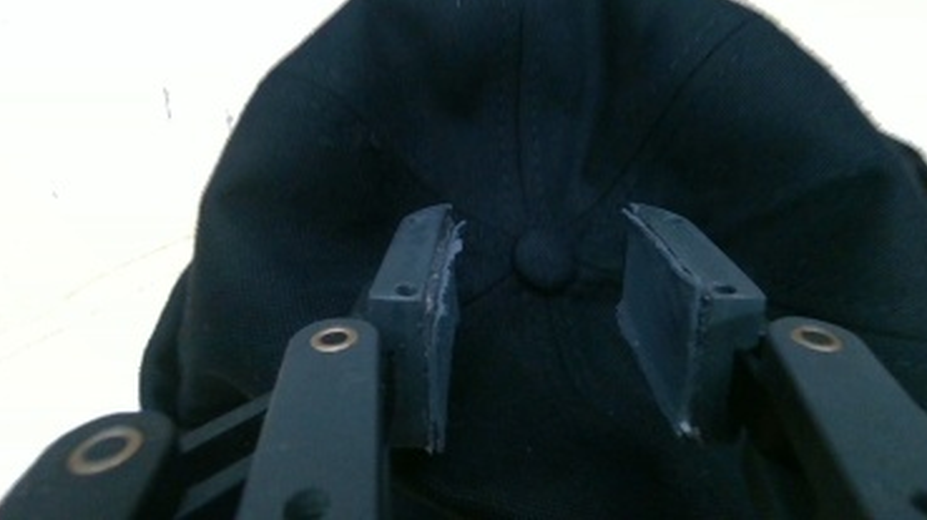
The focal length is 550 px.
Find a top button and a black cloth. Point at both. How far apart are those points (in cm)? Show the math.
Top button: pixel (543, 247), depth ≈ 14.1 cm
Black cloth: pixel (536, 86), depth ≈ 13.1 cm
Offset across the image ≈ 3.9 cm
Depth offset = 14.1 - 13.1 = 1.0 cm
Straight-line distance = √(offset across the image² + depth offset²) = √(3.9² + 1.0²) = 4.0 cm
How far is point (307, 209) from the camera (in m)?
0.102
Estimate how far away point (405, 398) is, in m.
0.074
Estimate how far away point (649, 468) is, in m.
0.100
